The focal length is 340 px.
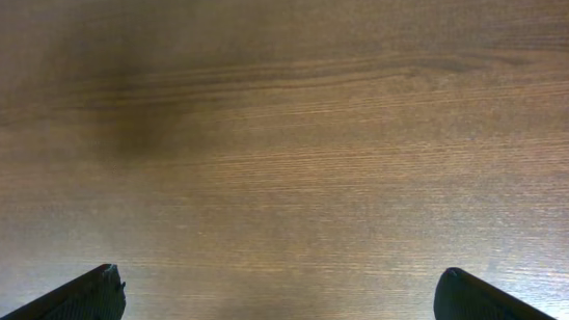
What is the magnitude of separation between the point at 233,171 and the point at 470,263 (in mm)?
233

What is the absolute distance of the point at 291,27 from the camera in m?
0.355

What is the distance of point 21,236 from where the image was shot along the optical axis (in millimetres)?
381

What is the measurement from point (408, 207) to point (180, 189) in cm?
22.7

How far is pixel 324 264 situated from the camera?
0.314 meters

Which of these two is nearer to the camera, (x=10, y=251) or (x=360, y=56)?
(x=360, y=56)

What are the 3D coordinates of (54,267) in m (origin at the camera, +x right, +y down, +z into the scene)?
(-0.255, 0.119, 0.367)

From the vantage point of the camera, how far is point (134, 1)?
39.9 cm

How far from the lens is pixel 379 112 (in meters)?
0.324

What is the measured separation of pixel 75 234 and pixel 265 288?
22.2cm

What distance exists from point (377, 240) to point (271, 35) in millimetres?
233

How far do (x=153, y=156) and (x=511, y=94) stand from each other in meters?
0.357

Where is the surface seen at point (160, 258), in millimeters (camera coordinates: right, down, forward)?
(-128, 101, 345)

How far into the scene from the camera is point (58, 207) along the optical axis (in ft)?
1.237

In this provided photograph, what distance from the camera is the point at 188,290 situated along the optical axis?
1.098ft

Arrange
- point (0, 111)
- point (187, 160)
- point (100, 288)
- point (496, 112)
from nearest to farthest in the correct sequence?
point (100, 288), point (496, 112), point (187, 160), point (0, 111)

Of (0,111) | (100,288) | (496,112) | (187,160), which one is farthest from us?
(0,111)

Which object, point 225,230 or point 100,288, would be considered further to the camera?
point 225,230

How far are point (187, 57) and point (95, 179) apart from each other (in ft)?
0.562

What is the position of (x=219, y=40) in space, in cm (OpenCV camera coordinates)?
(-7.1, -13.2, 36.9)

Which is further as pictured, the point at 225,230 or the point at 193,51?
the point at 193,51

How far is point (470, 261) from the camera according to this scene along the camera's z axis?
0.292m

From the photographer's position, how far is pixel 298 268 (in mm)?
318
